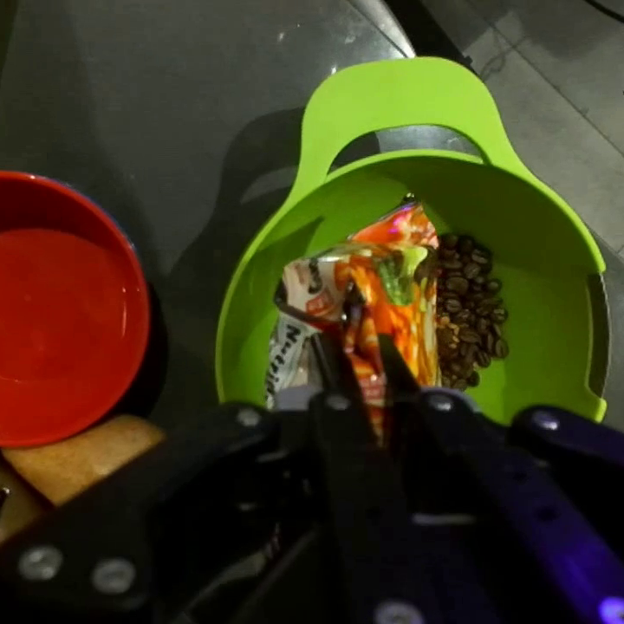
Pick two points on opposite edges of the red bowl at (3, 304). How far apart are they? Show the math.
Physical size ≈ 14.0 cm
Edge pixels: (5, 172), (5, 445)
Size in the image = 445 - 172 = 273 px
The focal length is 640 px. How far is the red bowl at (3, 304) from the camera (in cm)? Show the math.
Distance from the camera = focal length * physical size / size in the image = 640 * 14.0 / 273 = 32.8 cm
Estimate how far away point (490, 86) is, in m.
1.213
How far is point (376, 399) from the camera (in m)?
0.150
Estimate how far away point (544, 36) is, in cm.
120.7
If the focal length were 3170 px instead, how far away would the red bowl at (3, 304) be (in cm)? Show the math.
Distance from the camera = focal length * physical size / size in the image = 3170 * 14.0 / 273 = 162.6 cm
